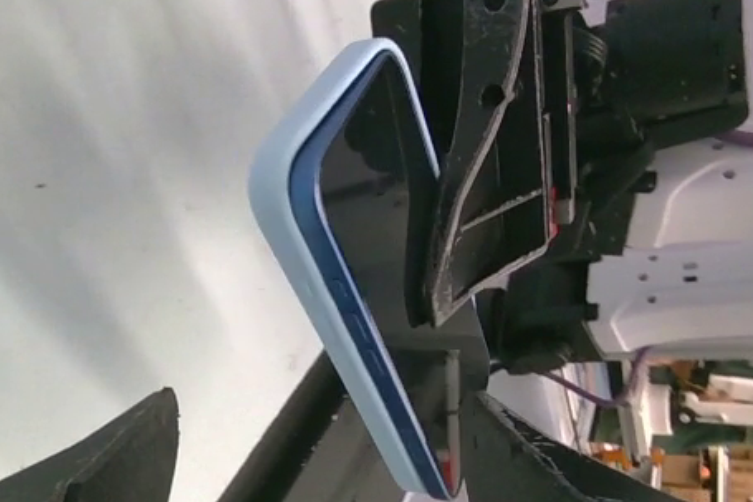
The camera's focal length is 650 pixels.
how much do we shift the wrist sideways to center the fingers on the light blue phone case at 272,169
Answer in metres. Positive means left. +0.010
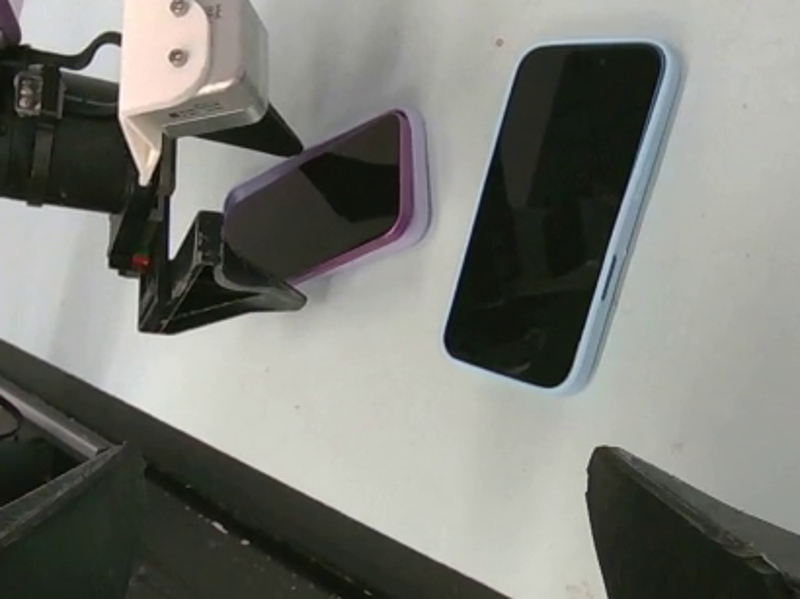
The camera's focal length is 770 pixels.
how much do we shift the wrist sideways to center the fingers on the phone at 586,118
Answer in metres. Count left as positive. -0.090
